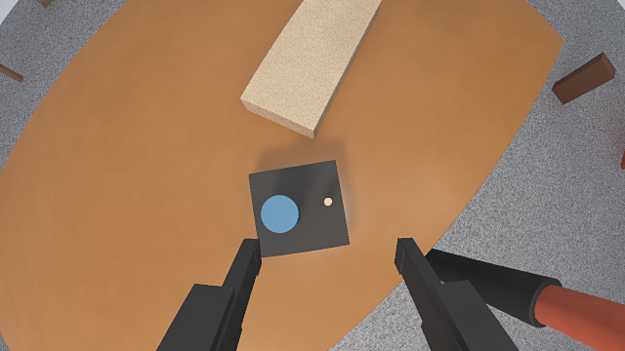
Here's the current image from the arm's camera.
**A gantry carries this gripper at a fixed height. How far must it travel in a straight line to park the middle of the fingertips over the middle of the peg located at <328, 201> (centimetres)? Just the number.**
4.1

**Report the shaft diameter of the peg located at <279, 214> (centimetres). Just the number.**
4.2

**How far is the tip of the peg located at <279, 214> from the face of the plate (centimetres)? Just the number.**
4.1

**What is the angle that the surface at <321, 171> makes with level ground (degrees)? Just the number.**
0

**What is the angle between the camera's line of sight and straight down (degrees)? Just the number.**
8

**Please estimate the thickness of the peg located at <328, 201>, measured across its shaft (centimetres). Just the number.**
0.9

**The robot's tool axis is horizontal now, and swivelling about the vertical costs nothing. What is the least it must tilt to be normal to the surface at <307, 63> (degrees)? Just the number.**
90

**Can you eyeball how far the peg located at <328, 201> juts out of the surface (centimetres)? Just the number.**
1.8

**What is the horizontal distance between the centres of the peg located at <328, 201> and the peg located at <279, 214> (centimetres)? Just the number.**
5.6

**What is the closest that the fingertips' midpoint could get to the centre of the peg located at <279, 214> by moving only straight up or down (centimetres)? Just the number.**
5.6

